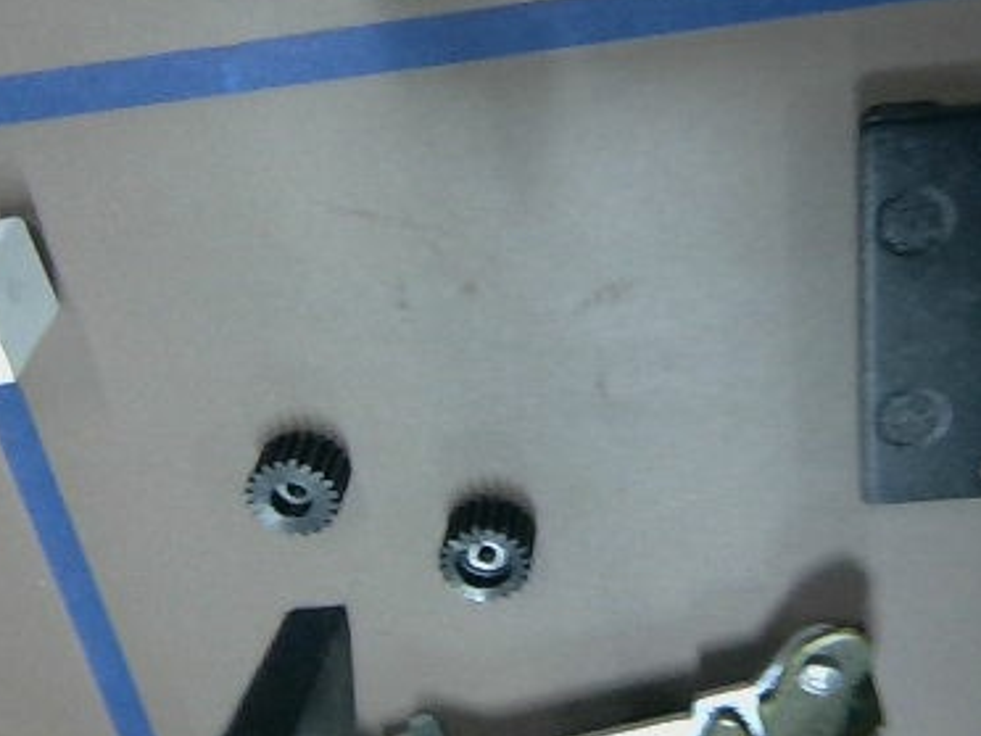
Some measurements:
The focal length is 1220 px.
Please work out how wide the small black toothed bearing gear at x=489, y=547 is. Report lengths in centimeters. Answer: 2.1
